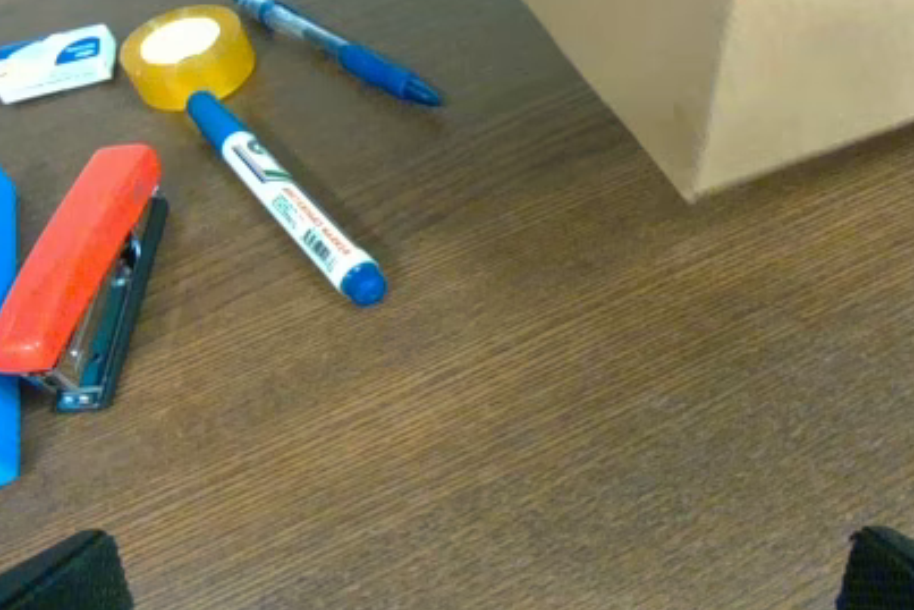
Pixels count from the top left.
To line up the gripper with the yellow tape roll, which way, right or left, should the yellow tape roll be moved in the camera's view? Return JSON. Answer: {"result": "right"}
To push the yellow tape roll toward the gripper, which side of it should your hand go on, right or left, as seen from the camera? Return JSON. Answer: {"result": "left"}
